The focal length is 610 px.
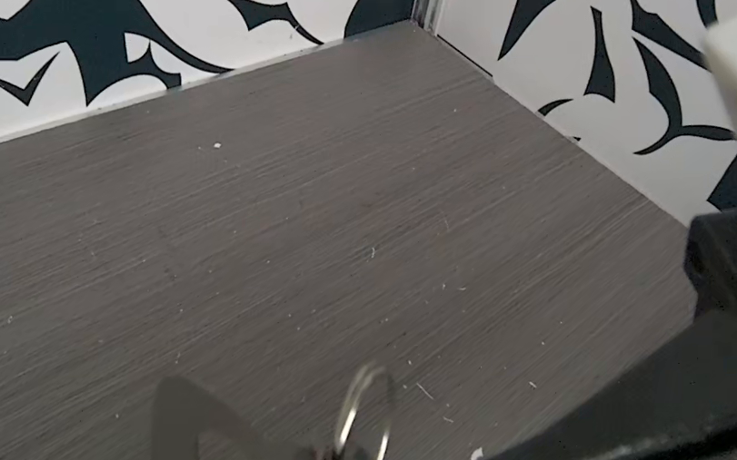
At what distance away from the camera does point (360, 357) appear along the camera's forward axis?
1.719 ft

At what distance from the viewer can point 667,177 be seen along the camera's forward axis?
2.538 ft

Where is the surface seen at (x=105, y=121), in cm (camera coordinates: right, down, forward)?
(-30.0, -11.9, 66.7)

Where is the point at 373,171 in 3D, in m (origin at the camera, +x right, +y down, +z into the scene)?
(0.005, -0.065, 0.682)

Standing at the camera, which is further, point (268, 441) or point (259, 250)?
point (259, 250)

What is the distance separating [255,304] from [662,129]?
0.528 meters

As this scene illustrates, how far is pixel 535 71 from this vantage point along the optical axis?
0.858 m

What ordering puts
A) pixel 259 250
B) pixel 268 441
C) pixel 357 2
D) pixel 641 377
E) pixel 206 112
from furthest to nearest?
pixel 357 2 → pixel 206 112 → pixel 259 250 → pixel 268 441 → pixel 641 377

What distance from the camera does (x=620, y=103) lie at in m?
0.782

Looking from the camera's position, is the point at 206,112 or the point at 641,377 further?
the point at 206,112

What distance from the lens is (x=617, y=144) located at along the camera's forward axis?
807 millimetres

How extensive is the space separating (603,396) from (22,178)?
614 millimetres

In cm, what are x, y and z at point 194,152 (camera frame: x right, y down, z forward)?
(-19.2, -8.3, 65.7)

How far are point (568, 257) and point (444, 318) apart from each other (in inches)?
6.32

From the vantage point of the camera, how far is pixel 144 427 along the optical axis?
1.498 ft

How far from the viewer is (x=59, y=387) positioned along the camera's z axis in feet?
1.517

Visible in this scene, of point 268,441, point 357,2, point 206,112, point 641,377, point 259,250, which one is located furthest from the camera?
point 357,2

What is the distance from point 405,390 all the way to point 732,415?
0.410m

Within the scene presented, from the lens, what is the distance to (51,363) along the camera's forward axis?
1.553 ft

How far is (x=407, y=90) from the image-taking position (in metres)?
0.798

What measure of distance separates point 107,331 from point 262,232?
165 mm

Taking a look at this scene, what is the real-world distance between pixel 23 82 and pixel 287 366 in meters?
0.414

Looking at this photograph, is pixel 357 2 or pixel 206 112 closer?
pixel 206 112
